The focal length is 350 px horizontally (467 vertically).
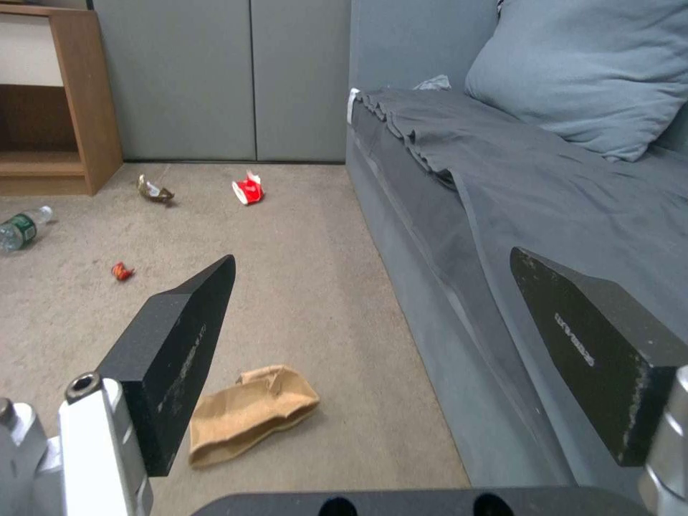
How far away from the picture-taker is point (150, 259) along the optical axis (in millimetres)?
919

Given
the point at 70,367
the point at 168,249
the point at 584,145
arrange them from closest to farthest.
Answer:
the point at 70,367 → the point at 584,145 → the point at 168,249

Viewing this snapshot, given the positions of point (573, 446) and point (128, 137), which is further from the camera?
point (128, 137)

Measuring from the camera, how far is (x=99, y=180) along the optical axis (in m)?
1.235

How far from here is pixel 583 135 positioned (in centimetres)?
80.4

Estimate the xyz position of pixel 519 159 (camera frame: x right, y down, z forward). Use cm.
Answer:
(33.0, -14.2, 66.0)

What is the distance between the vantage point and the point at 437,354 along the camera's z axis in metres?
0.638

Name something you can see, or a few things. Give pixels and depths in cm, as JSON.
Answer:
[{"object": "brown paper bag", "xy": [250, 411], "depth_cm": 59.3}]

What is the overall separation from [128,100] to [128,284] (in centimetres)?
70.4

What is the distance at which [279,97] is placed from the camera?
1380 millimetres

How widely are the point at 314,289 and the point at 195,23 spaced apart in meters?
0.883

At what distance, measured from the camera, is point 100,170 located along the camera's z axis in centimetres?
123.4

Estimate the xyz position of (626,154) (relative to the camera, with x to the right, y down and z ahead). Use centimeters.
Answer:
(61.5, -17.2, 75.6)

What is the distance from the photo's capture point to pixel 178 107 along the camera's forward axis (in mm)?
1317

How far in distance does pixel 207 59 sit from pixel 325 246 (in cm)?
72.6

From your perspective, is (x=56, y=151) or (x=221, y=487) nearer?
(x=221, y=487)

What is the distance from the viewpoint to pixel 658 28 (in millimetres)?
753

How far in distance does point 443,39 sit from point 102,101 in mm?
1241
